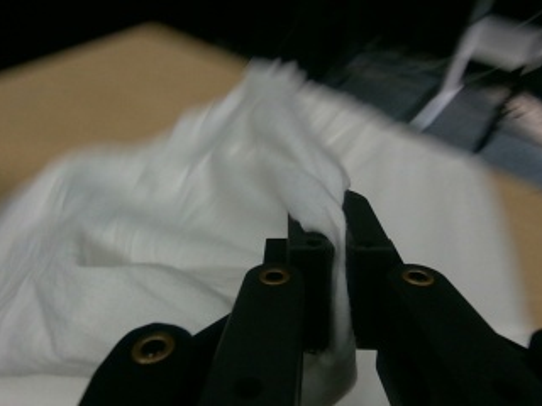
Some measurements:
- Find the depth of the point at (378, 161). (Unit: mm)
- 446 millimetres.
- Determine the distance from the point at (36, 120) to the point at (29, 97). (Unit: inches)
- 2.5 inches.
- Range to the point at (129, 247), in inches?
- 12.8 inches.
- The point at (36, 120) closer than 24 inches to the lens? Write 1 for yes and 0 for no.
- 1
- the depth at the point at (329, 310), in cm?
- 8.2 centimetres.
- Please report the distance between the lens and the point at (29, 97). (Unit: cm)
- 49.8 centimetres.
